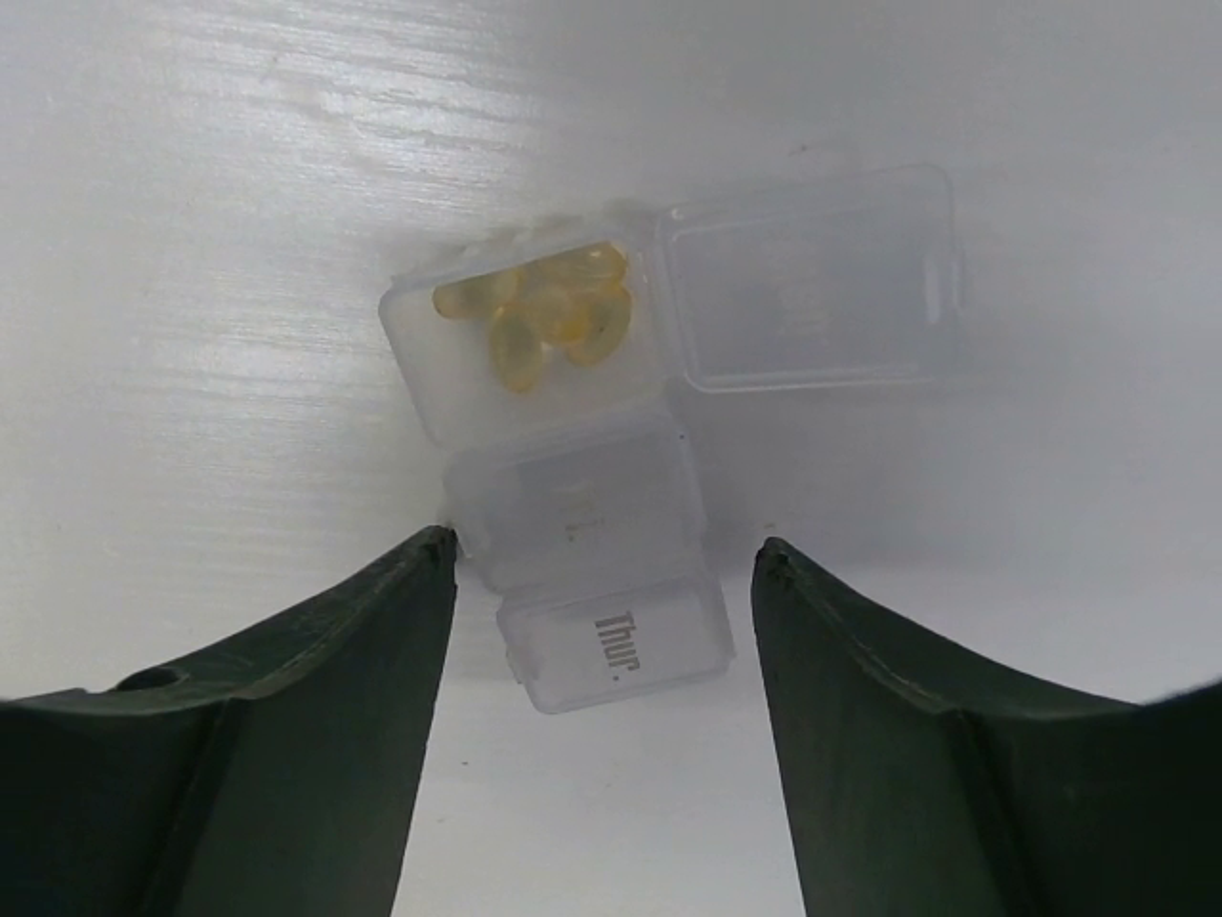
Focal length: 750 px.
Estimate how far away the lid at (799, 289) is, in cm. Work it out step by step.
Actual size ≈ 5.0 cm
Endpoints: (673, 308), (954, 266)
Size in pixels = √((954 - 673)² + (308 - 266)²) = 284 px
Distance = focal length · actual size / size in pixels = 750 · 5.0 / 284 = 13.2 cm
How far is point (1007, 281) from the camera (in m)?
0.13
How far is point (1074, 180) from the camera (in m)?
0.13
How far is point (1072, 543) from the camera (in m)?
0.16
